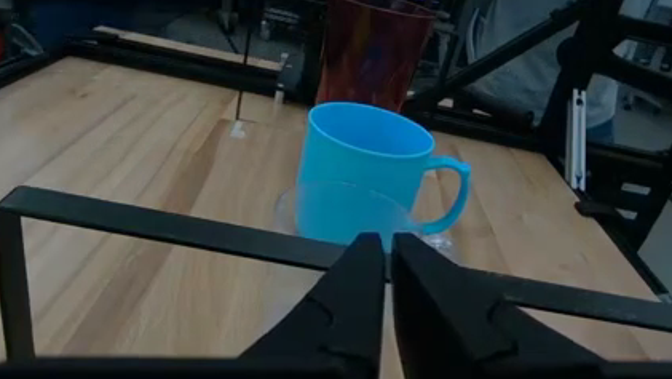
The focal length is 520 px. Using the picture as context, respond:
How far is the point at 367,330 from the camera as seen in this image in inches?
2.64

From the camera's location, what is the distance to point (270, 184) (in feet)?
1.738

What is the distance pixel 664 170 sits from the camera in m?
0.774

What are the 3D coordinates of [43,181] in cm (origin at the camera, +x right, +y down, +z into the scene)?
(-25.7, -0.7, 45.7)

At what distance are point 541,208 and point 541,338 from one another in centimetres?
59.7

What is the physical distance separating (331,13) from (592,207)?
0.399 metres

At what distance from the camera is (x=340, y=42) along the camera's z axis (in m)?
0.517

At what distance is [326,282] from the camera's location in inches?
3.23

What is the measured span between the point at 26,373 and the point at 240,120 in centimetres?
64.4

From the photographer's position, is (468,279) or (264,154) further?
(264,154)

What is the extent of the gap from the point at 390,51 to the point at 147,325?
0.329 metres

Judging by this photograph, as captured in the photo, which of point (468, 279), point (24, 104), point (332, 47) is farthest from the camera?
point (24, 104)

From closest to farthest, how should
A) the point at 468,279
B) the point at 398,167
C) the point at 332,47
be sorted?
the point at 468,279
the point at 398,167
the point at 332,47

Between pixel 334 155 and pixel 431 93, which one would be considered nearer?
pixel 334 155

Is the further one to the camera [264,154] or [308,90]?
[308,90]

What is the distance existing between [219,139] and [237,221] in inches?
6.68

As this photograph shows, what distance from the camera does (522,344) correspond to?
6.2 centimetres

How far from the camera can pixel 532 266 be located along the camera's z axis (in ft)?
1.634

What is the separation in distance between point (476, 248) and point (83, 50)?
0.621 meters

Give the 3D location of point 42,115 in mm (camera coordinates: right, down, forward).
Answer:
(-321, -80, 565)

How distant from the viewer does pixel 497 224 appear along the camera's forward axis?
560 mm

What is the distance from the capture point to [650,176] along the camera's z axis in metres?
0.779

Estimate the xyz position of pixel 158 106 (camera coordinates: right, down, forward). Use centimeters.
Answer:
(-22.2, -10.5, 65.0)
